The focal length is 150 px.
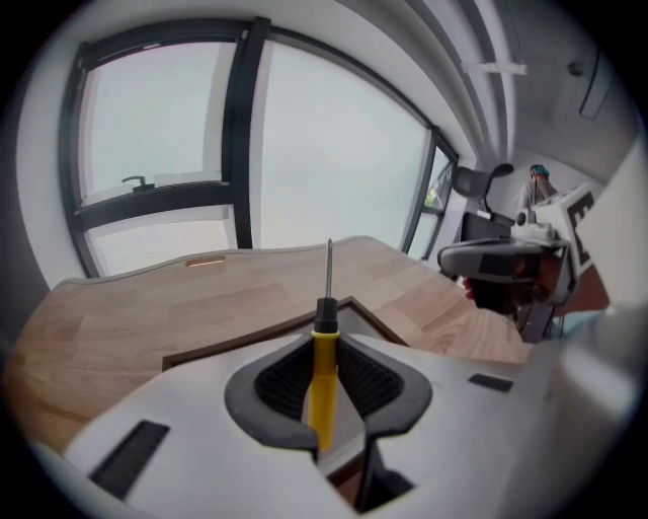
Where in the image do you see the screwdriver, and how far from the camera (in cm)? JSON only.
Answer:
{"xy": [322, 355], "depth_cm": 9.8}

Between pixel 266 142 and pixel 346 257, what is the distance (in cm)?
69.4

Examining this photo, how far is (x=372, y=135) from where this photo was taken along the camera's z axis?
2.907 feet

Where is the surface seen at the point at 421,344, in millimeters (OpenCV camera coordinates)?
(174, 151, 224)

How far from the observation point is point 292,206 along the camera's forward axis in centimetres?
86.4

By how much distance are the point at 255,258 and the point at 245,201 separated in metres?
0.367

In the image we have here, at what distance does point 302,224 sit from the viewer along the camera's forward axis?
0.954 m

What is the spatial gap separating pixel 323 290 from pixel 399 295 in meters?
0.186

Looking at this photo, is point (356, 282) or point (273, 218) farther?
point (273, 218)

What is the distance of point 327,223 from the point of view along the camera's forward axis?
3.453 feet

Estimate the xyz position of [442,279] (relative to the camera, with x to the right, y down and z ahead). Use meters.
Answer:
(0.404, 0.068, 0.439)

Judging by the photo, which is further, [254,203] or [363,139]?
[363,139]

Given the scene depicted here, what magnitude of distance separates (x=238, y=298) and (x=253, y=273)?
0.094 metres

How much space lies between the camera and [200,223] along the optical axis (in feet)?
2.038

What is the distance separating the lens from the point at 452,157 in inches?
57.69

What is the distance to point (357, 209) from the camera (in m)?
1.134

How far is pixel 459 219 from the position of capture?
172.8cm
